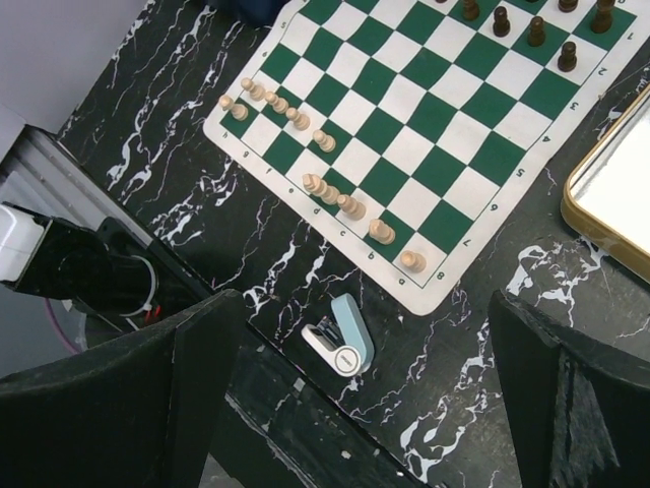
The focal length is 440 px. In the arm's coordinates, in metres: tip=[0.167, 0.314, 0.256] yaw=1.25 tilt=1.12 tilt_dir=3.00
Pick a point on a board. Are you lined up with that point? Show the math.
Board: at (450, 107)
Where the gripper would land if lowered straight down: (471, 326)
Error right in the picture ≈ -0.007 m
Error up in the picture ≈ 0.199 m
Picture right, in the arm's axes = (cos(yaw), sin(yaw)) = (cos(1.25), sin(1.25)) = (0.315, 0.949)
Picture up, in the arm's axes = (-sin(yaw), cos(yaw)) = (-0.949, 0.315)
Move = error right × picture right + error up × picture up = -0.007 × (0.315, 0.949) + 0.199 × (-0.949, 0.315) = (-0.191, 0.056) m
Target = tip + move = (0.167, 0.314) + (-0.191, 0.056) = (-0.024, 0.370) m
Length of the move = √((-0.191)² + 0.056²) = 0.199 m
Lined up (within 0.02 m)? 0.199 ≥ 0.02, so no
